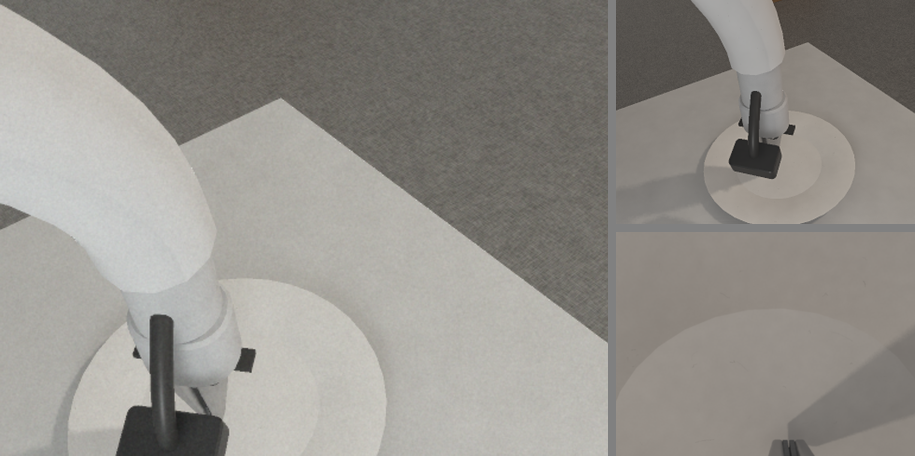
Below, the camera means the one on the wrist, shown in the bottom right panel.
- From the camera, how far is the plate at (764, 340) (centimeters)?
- 10.7cm
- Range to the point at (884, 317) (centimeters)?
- 10.3cm
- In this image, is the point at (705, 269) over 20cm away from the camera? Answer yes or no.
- no
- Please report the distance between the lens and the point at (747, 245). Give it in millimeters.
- 90mm
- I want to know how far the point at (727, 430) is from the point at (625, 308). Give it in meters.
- 0.065m
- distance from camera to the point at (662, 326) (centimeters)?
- 10.3cm
